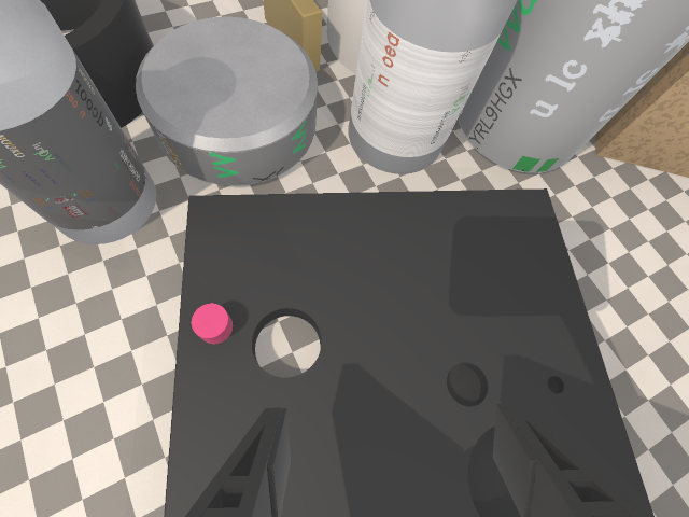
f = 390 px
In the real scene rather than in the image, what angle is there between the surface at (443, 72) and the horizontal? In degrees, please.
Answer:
90
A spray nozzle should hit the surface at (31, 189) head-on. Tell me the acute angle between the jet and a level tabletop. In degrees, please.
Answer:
0
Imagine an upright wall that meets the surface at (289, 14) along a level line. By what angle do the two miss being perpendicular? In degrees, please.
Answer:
90
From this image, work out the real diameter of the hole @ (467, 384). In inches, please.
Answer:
0.7
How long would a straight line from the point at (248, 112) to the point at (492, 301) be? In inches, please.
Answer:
5.5
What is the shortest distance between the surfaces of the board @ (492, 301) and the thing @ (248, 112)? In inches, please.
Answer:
0.4
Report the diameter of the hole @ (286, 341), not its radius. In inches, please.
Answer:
1.1
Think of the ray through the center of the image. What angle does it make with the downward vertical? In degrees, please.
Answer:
24
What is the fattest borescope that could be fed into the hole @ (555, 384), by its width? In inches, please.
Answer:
0.3
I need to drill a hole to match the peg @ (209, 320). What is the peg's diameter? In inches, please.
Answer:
0.5
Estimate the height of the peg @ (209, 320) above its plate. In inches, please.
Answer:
0.4
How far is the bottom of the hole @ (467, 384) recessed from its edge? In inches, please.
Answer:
0.3
